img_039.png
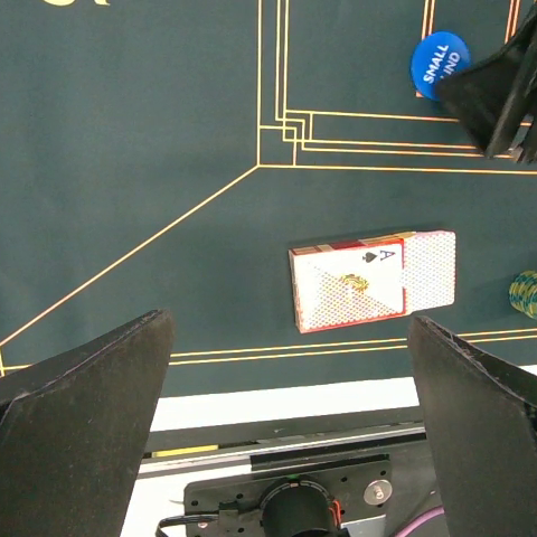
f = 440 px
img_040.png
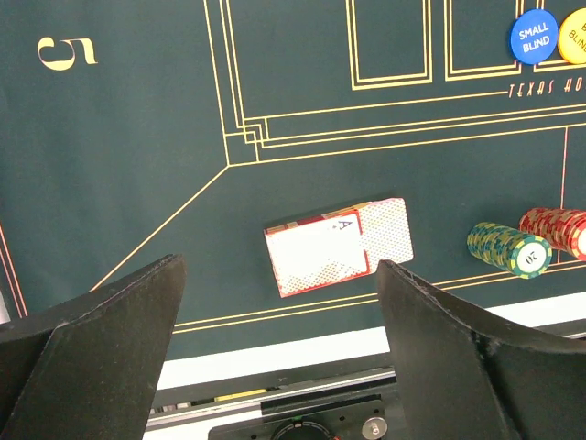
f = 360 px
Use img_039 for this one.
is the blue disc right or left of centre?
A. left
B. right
B
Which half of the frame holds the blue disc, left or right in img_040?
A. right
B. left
A
